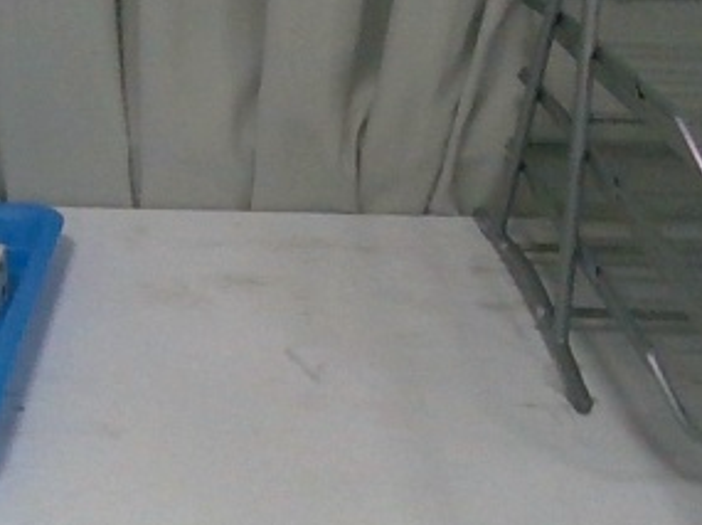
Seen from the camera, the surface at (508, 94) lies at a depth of 76.7 centimeters.
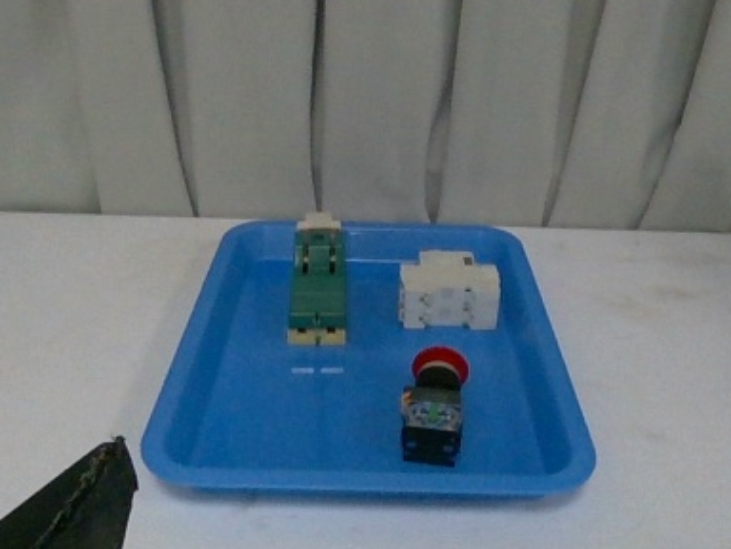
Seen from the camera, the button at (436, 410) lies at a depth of 46.4 centimeters.
